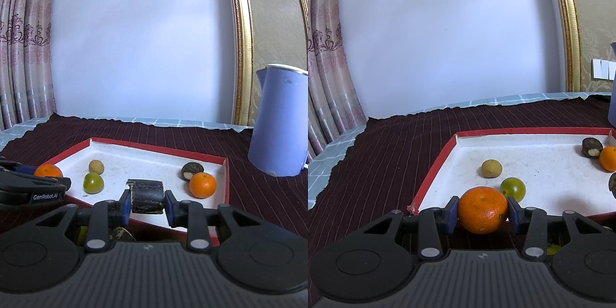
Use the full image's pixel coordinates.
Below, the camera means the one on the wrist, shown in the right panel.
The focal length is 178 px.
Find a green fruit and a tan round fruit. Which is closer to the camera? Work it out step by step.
Green fruit: pixel (513, 189), depth ≈ 20.9 cm
Tan round fruit: pixel (491, 168), depth ≈ 25.6 cm
Depths: 20.9 < 25.6
Closer to the camera: green fruit
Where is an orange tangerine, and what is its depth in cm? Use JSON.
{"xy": [483, 209], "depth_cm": 12.5}
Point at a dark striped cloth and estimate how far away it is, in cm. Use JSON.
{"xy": [389, 152], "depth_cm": 39.4}
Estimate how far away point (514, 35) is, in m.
0.664
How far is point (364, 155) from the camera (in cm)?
40.6
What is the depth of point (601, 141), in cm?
29.3
